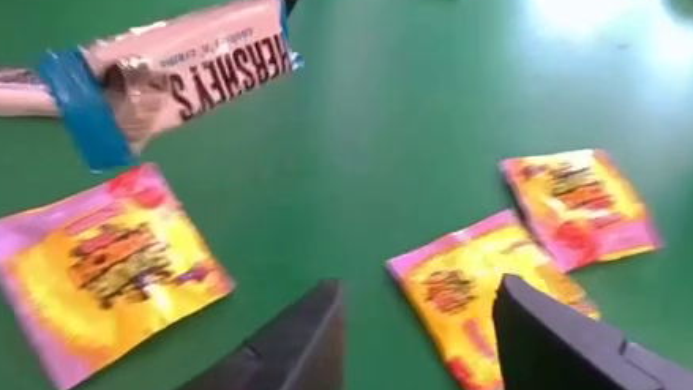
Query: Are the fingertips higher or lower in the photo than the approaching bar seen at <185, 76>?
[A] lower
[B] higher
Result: A
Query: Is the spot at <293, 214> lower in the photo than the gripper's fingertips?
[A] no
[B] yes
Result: A
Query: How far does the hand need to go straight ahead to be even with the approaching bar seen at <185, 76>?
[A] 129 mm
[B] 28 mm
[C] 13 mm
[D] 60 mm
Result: D
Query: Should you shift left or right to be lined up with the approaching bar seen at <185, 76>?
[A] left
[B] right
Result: A
